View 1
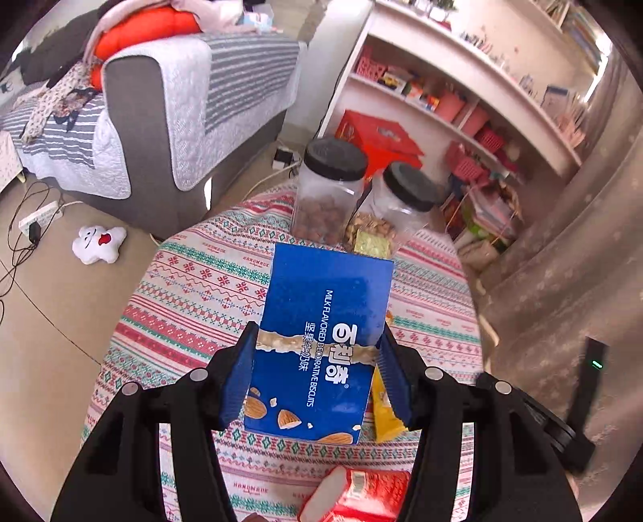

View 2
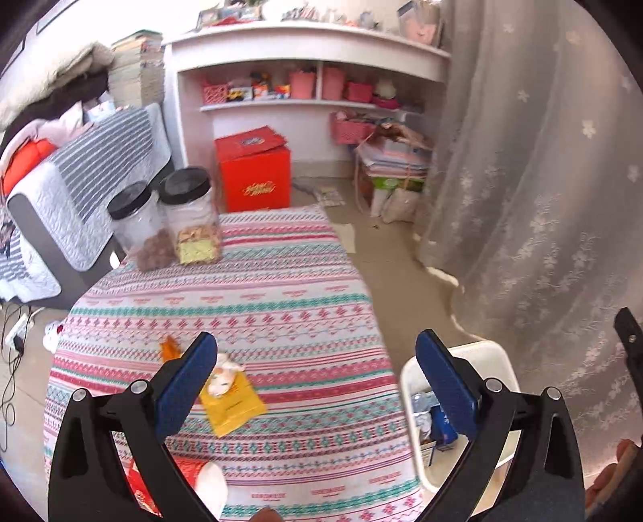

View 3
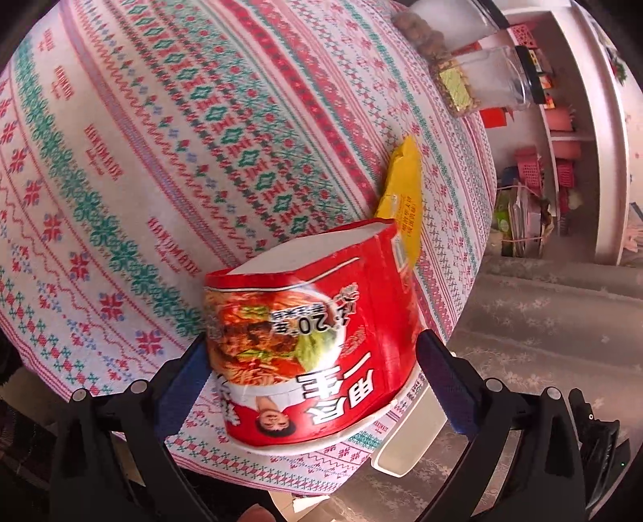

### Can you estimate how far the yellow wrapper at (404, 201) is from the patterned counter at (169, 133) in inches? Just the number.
7.4

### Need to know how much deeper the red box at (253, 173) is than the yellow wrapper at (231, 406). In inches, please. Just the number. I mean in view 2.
21.8

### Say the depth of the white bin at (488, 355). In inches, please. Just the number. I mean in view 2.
13.8

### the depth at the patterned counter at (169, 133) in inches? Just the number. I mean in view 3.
4.1

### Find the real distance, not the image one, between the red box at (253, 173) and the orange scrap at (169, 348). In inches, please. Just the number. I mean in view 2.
27.0

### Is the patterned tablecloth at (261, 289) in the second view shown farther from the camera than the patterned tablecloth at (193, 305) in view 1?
Yes.

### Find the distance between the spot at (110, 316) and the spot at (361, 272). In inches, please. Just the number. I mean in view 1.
24.7

